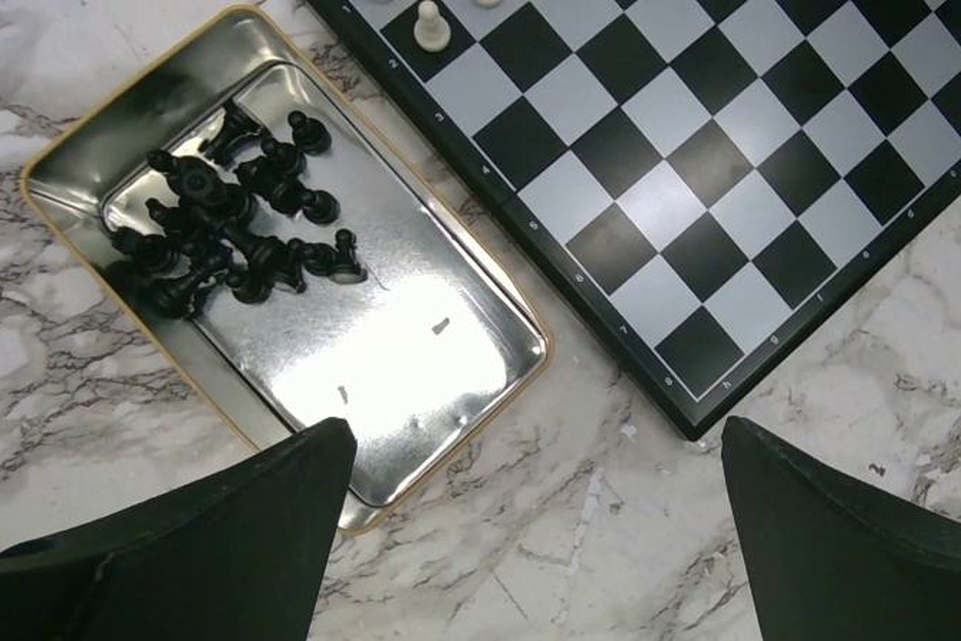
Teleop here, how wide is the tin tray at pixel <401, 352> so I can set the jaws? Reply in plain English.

13.1 centimeters or so.

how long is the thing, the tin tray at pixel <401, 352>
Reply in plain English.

Best guess, 19.8 centimeters.

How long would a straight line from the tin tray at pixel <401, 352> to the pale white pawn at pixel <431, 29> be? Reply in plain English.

Somewhere around 14.7 centimeters.

